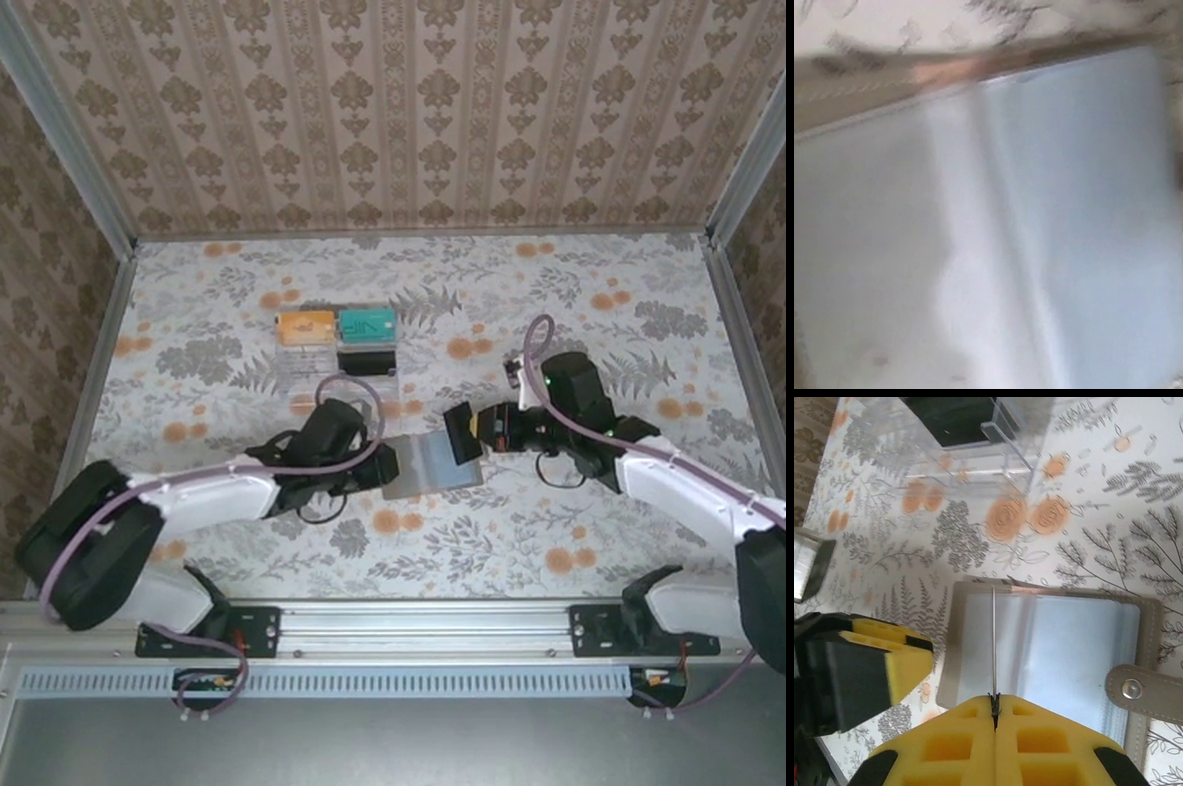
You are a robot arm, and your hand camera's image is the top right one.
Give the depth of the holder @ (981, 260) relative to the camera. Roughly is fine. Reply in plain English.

Maybe 14 centimetres.

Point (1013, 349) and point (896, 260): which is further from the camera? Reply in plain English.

Point (1013, 349) is the farther one.

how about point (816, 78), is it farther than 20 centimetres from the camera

no

